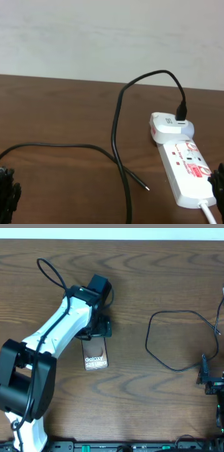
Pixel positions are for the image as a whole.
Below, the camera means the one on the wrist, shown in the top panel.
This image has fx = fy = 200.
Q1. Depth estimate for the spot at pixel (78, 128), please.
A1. From where the picture was taken, the spot at pixel (78, 128) is about 0.397 metres away.

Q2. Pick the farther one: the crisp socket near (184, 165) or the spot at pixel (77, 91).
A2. For the crisp socket near (184, 165) versus the spot at pixel (77, 91), the deeper object is the spot at pixel (77, 91).

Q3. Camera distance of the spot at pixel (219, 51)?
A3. Relative to the camera, the spot at pixel (219, 51) sits at a depth of 0.577 metres.

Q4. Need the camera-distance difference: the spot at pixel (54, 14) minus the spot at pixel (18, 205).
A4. The additional distance from the camera to the spot at pixel (54, 14), beyond the spot at pixel (18, 205), is 0.256 metres.

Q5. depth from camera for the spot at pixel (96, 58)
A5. Measured from the camera, the spot at pixel (96, 58) is 0.567 metres away.

